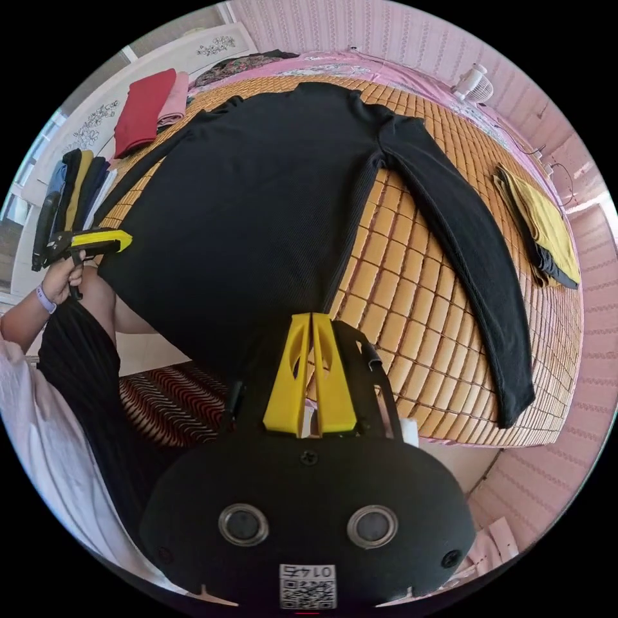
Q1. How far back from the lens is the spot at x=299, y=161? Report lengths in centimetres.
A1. 18.7 centimetres

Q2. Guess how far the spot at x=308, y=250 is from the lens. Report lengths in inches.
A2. 6.9 inches

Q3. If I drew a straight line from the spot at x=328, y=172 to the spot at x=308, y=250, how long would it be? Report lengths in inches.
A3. 4.4 inches

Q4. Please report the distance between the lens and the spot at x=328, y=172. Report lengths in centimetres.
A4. 18.1 centimetres

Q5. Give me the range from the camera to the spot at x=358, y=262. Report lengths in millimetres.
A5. 170 millimetres

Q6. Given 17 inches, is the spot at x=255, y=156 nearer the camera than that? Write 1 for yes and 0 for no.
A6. 1

